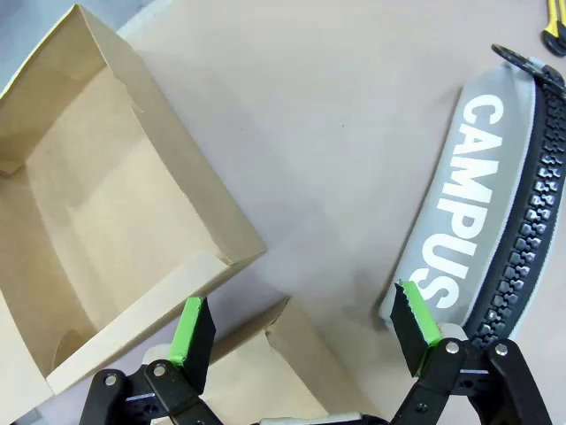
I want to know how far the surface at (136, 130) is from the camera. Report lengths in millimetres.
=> About 258 millimeters
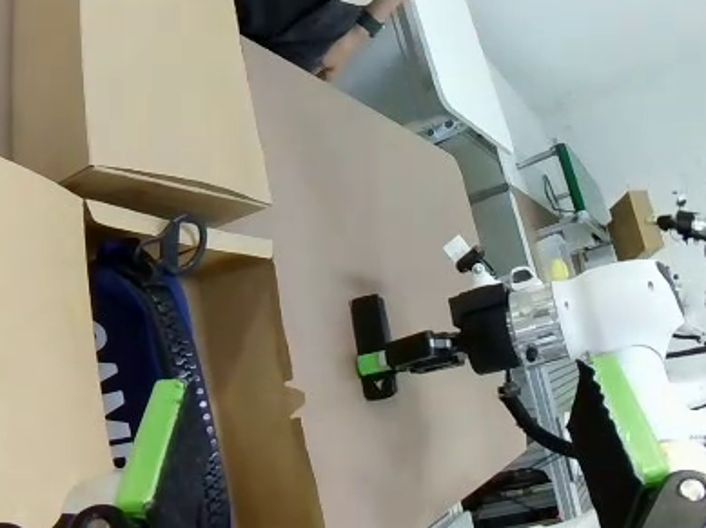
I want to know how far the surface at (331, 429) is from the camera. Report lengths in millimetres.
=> About 658 millimeters
